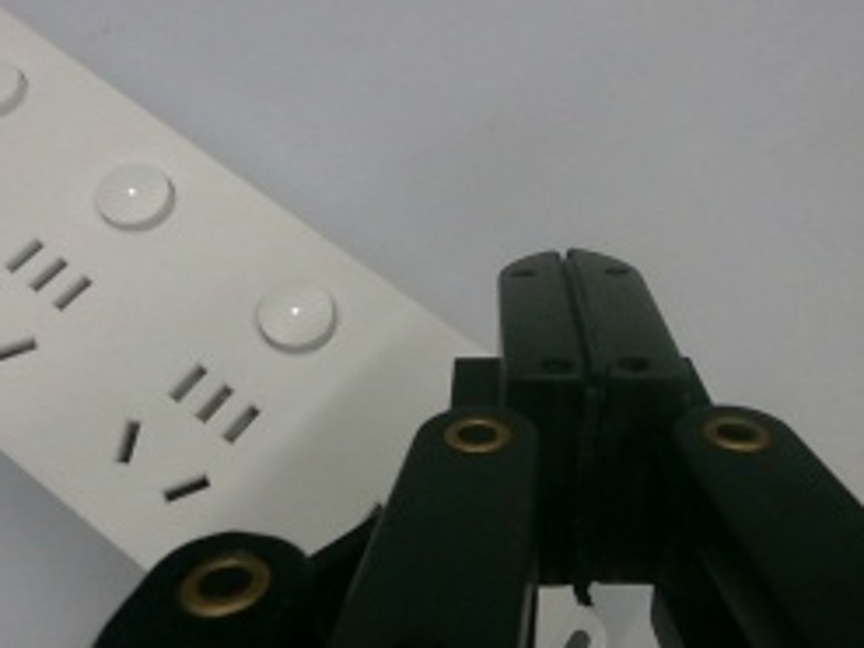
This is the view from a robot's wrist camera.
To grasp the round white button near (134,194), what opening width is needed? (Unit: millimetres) About 15 millimetres.
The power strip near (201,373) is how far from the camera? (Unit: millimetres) Looks like 140 millimetres.
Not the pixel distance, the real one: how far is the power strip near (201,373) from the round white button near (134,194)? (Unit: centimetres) roughly 4.1 centimetres
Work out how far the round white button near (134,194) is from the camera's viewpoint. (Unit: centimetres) About 15.1 centimetres.
